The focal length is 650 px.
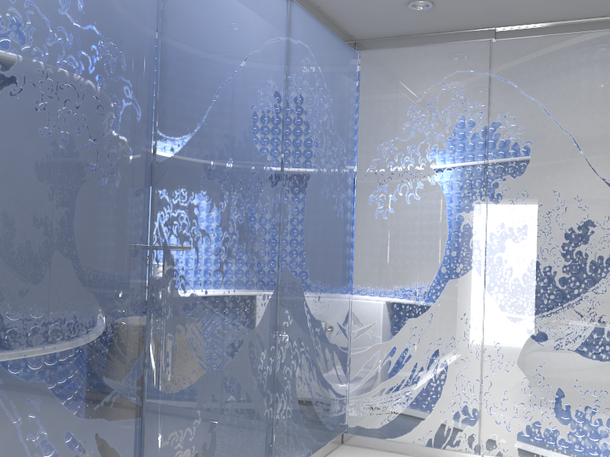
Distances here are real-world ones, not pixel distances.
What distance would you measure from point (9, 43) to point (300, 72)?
1941mm

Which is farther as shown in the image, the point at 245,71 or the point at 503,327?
the point at 503,327

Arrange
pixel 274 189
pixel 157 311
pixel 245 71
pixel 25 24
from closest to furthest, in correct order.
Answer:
pixel 25 24, pixel 157 311, pixel 245 71, pixel 274 189

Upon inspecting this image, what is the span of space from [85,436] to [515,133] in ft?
9.86

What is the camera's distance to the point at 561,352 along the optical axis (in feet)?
12.6

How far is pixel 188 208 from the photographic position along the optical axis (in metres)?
2.75

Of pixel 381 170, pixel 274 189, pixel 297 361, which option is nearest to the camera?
pixel 274 189

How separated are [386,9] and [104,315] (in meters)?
2.49

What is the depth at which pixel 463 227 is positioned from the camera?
4.09m

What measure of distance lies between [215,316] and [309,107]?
1.44 metres

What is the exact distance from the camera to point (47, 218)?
6.86 feet

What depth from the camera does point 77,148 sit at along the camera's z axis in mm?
2200

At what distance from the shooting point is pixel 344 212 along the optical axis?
433 centimetres

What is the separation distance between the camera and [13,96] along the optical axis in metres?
1.96

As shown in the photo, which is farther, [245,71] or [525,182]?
[525,182]

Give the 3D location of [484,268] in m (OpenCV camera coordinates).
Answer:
(1.12, 0.25, 4.03)

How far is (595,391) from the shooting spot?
376 cm

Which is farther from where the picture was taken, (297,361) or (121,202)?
(297,361)

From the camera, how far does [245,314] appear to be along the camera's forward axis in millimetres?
3203

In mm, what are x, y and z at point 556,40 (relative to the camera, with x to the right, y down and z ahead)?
(1536, -1147, 3924)

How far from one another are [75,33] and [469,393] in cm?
309

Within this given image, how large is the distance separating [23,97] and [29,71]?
0.09 metres

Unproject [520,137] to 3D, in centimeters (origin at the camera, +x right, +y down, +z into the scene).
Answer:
(133, -56, 399)
